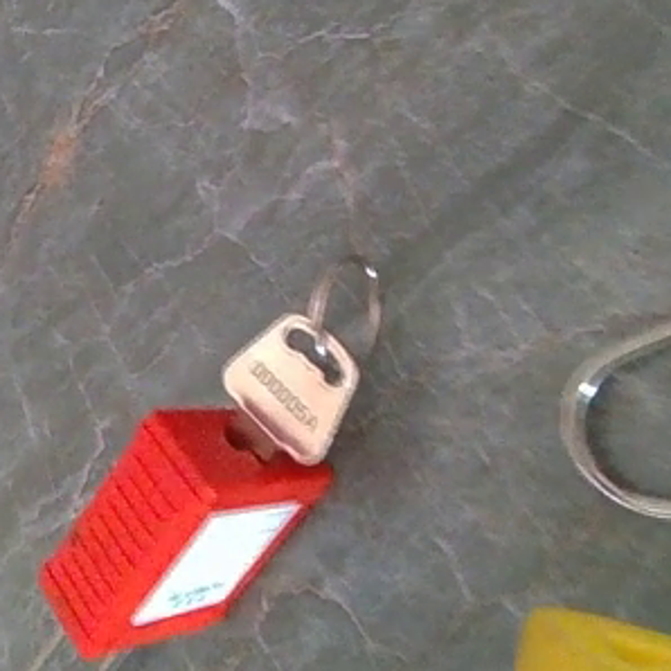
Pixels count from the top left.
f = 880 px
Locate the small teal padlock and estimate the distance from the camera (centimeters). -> I can't tell, because I don't see any small teal padlock.
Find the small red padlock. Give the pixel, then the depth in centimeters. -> column 181, row 532, 15 cm
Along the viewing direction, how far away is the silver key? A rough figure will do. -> 16 cm
